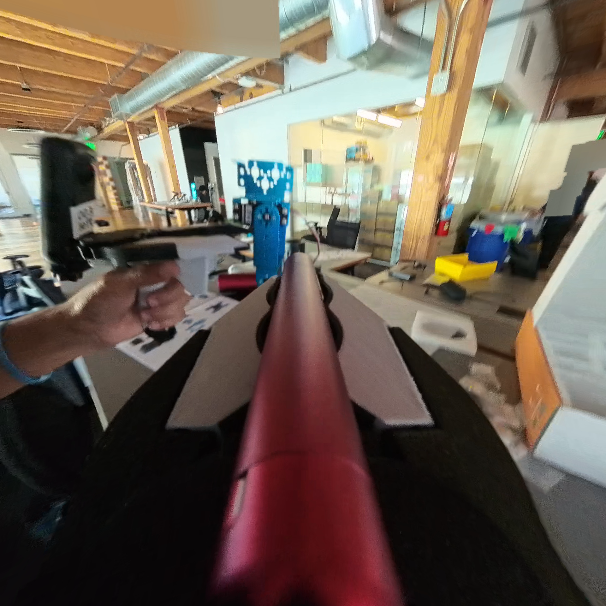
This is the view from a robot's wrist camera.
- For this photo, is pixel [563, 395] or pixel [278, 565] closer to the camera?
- Pixel [278, 565]
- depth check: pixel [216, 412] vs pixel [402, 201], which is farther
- Pixel [402, 201]
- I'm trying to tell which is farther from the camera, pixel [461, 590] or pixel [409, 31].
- Pixel [409, 31]
